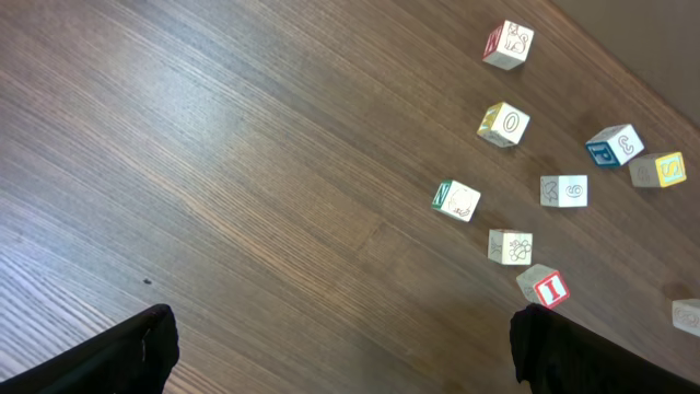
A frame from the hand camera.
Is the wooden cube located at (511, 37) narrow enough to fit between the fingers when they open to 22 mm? no
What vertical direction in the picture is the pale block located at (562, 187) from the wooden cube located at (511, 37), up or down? down
